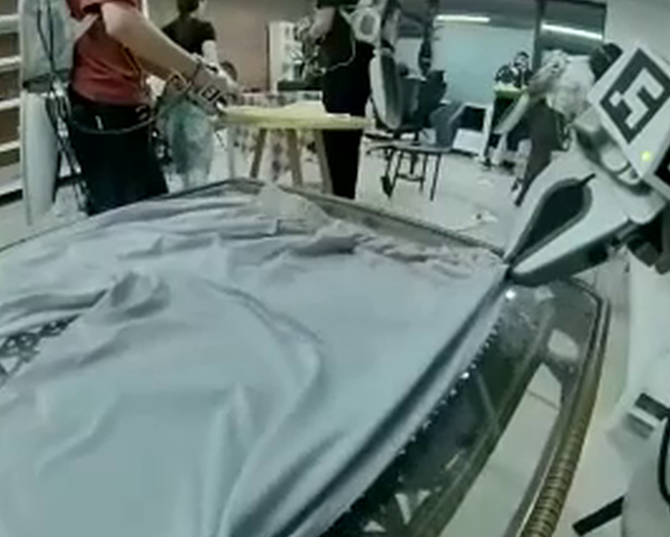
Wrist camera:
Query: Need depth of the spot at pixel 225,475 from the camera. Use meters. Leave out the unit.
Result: 0.159
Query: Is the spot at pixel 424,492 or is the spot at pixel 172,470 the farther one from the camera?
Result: spot at pixel 424,492
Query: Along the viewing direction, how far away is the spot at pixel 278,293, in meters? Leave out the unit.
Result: 0.357
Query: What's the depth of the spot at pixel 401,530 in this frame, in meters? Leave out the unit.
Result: 0.165
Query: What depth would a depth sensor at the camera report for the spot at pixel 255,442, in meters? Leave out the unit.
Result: 0.182
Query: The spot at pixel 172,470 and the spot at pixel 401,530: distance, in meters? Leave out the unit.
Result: 0.121
